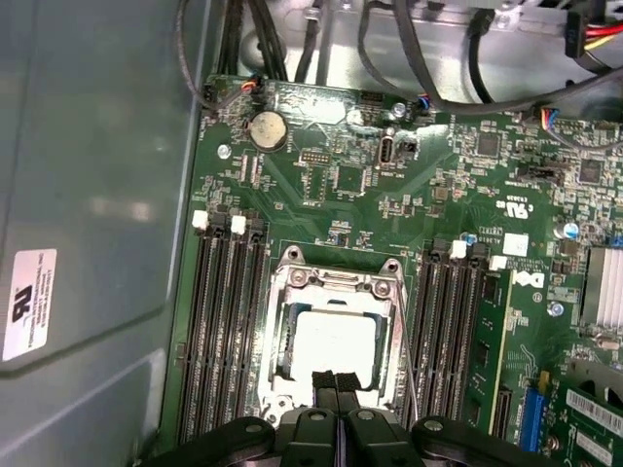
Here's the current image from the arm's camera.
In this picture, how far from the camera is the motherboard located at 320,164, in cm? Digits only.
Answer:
21.6
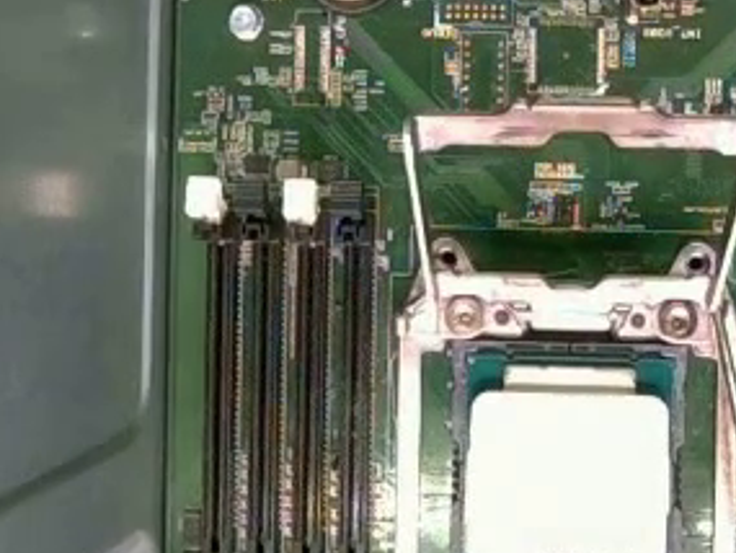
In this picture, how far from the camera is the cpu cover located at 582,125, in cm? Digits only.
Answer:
21.9
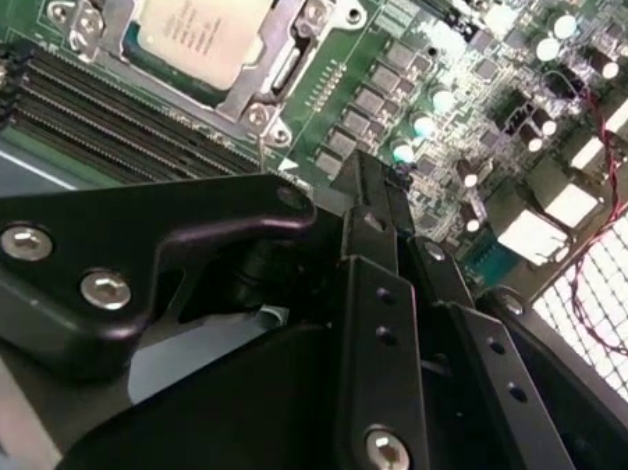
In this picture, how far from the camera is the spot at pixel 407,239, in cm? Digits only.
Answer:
12.9
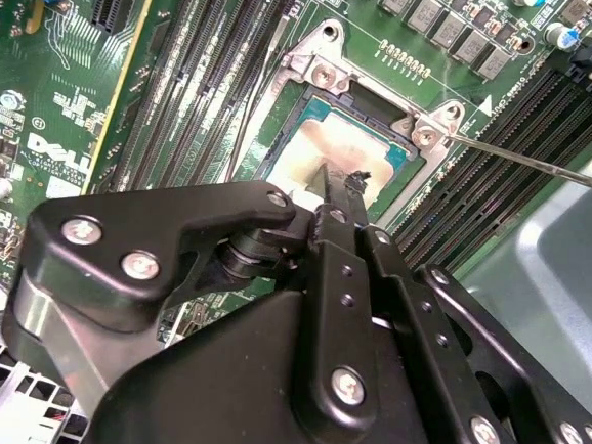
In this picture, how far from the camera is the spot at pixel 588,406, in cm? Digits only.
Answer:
12.8
